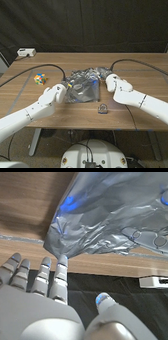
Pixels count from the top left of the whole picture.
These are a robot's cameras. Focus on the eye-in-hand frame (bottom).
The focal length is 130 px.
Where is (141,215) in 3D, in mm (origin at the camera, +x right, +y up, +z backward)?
(61, 42, -173)

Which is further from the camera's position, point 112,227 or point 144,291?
point 144,291

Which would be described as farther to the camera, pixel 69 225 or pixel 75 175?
pixel 69 225

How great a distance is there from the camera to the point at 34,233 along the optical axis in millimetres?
214

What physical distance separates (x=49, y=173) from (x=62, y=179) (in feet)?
0.04

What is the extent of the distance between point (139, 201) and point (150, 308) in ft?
2.39

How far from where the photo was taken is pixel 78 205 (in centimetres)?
13.7

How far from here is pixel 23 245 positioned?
10.12 inches

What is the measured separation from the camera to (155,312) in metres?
0.76

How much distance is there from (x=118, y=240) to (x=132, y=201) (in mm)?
66

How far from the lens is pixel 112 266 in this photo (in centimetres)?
49.3

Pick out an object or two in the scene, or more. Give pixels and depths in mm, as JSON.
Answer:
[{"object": "foil", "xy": [132, 207], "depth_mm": 156}]

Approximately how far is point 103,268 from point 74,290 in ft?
0.47

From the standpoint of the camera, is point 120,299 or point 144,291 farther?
point 144,291

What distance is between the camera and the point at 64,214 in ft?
0.47

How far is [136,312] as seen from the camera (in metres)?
0.71

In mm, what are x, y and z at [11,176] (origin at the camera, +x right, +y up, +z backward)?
(-68, 70, -111)

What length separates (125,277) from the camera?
752 mm
